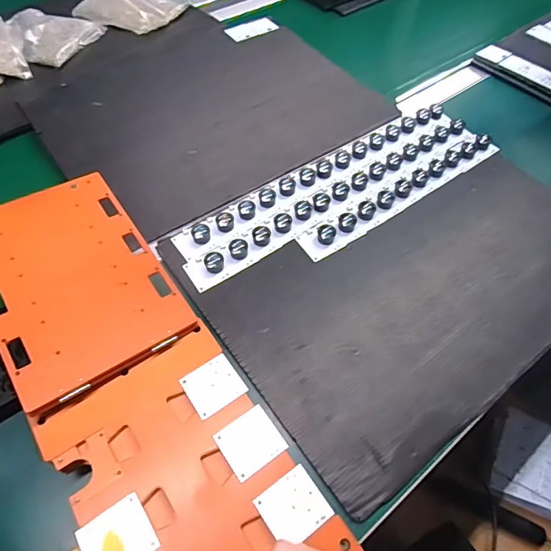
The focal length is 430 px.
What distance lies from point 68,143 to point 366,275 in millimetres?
453

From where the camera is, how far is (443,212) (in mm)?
557

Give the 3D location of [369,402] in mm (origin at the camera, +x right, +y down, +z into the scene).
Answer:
(90, 122, 418)

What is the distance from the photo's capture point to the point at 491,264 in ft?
1.685

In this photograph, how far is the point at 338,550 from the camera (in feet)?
1.055

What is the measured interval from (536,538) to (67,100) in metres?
1.110

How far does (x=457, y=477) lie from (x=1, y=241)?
2.855 feet

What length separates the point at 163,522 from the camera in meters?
0.332

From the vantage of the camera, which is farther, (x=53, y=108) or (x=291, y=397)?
(x=53, y=108)

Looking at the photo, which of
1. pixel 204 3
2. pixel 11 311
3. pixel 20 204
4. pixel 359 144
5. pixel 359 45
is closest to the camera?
pixel 11 311

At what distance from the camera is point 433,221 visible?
0.549 meters

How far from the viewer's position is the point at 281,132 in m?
0.649

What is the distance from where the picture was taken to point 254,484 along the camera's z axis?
34.8 centimetres

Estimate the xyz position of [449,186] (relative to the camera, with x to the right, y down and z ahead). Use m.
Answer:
(0.235, -0.121, 0.582)

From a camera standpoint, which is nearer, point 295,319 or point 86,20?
point 295,319

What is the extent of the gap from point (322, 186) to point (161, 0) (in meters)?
0.556

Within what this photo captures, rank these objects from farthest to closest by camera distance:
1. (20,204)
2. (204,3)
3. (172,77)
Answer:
(204,3), (172,77), (20,204)

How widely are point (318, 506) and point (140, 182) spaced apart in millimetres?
443

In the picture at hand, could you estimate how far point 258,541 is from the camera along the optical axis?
0.327 metres

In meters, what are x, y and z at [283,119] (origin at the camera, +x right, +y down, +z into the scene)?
(0.012, -0.241, 0.664)

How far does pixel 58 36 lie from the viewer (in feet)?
2.430

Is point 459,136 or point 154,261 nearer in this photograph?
point 154,261

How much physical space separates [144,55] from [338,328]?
1.966 feet
